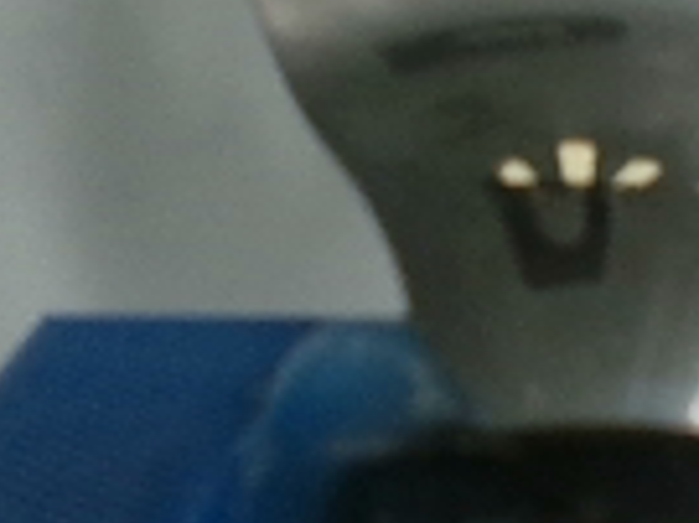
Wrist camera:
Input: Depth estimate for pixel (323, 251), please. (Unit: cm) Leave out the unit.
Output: 16.7
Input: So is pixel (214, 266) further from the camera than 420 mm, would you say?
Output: no
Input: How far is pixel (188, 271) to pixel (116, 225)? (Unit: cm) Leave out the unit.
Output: 0.9
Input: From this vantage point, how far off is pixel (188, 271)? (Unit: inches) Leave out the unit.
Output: 6.6
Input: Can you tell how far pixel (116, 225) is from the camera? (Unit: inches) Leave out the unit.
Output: 6.6
